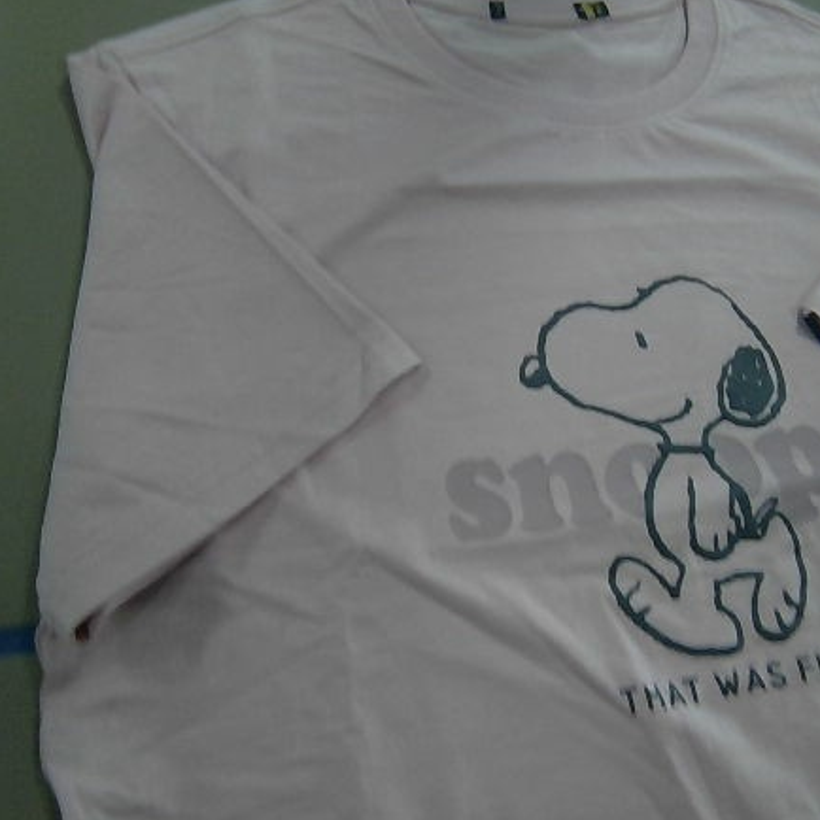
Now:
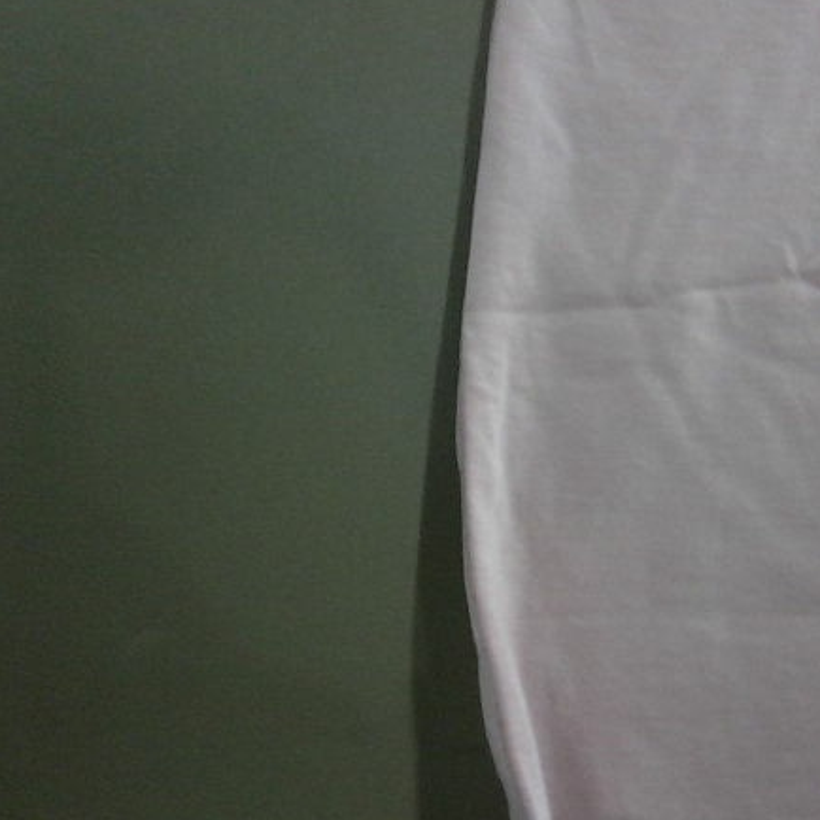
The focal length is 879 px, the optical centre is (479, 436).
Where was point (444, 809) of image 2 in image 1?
out of view
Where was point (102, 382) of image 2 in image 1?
out of view
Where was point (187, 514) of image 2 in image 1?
out of view
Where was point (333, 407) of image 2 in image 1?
out of view
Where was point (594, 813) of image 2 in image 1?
out of view
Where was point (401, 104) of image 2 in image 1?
out of view
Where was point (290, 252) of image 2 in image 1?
out of view
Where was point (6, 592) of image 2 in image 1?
out of view
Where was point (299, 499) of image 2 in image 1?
out of view
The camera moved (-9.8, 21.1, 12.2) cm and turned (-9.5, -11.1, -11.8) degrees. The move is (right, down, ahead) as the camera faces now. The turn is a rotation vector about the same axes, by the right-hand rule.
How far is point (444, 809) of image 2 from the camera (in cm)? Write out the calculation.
In image 1: out of view, so can't triangulate
Depth by eye ≈ 16.7 cm
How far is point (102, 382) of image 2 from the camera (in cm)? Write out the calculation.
In image 1: out of view, so can't triangulate
Depth by eye ≈ 17.1 cm
